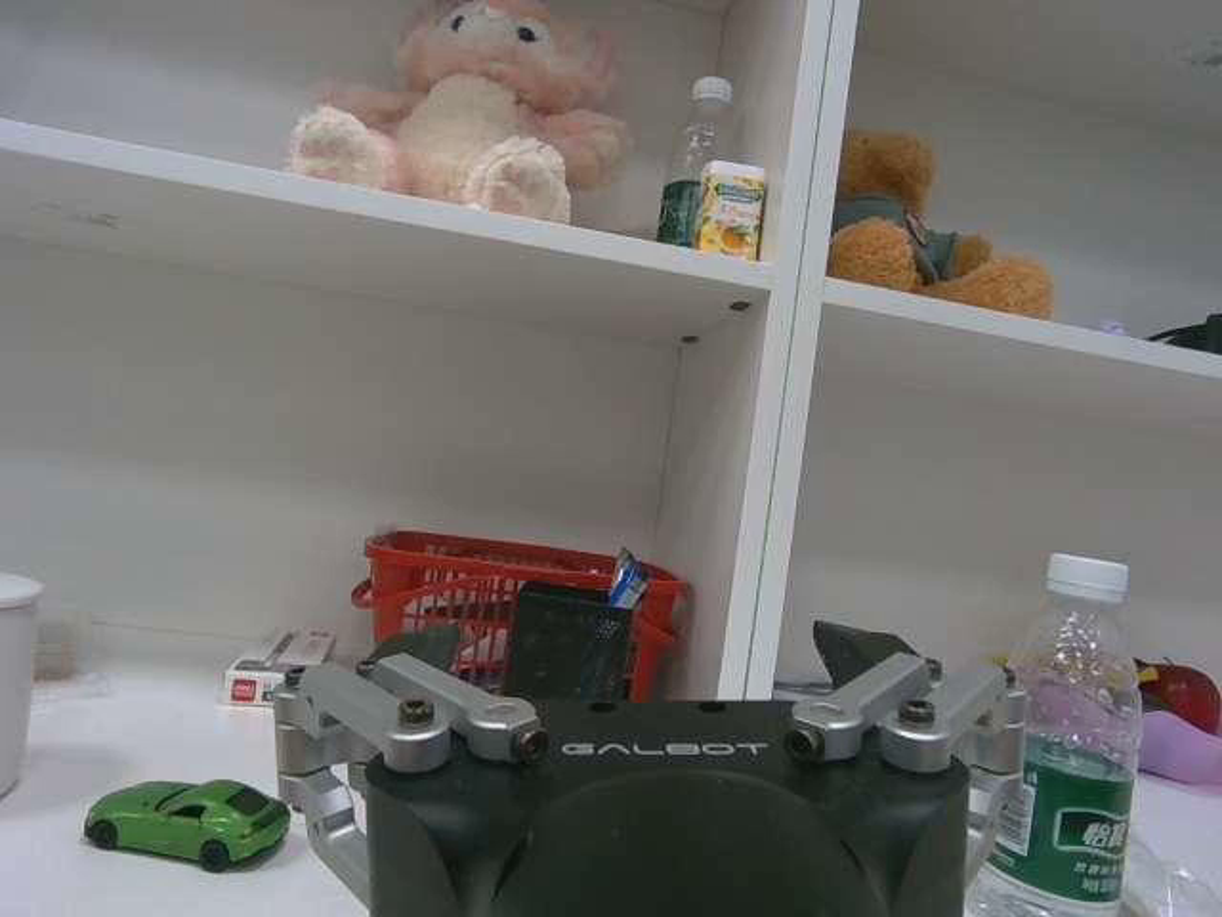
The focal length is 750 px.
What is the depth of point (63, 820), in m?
0.331
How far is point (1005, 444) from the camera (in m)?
0.808
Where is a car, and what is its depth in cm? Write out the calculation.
Position in the image: (186, 820)
Edges: (84, 826), (289, 826)
Size in the image = 289 - 84 = 205 px
Real size: about 8.2 cm
Distance = focal length * real size / size in the image = 750 * 8.2 / 205 = 30.0 cm
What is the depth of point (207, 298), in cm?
67.8
